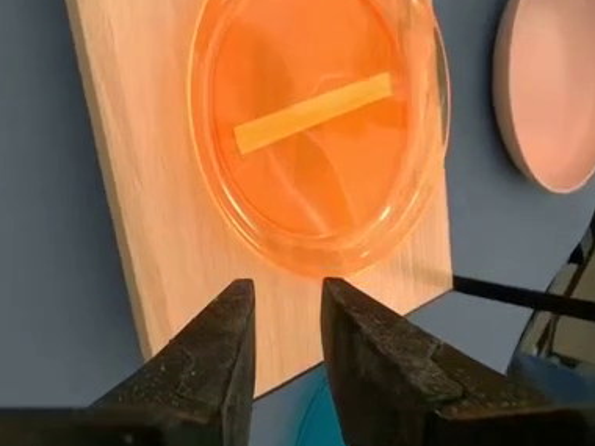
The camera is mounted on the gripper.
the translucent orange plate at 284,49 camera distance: 22.1 cm.
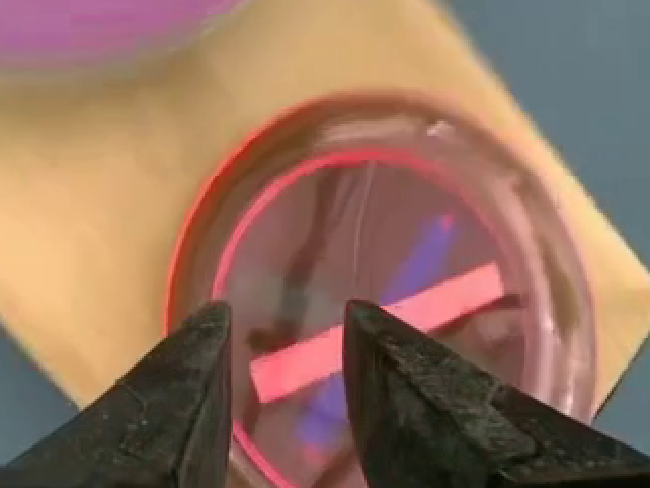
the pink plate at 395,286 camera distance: 22.4 cm.
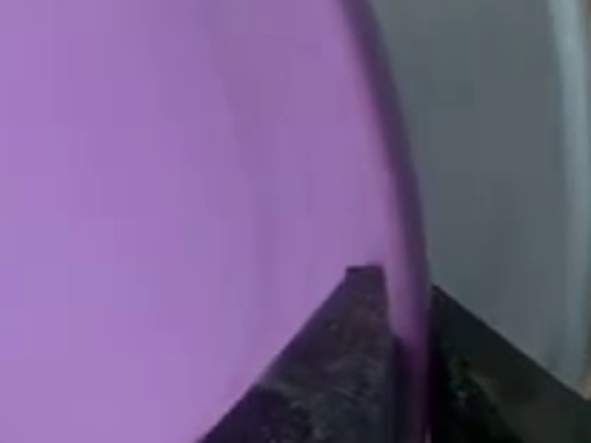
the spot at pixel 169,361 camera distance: 14.8 cm.
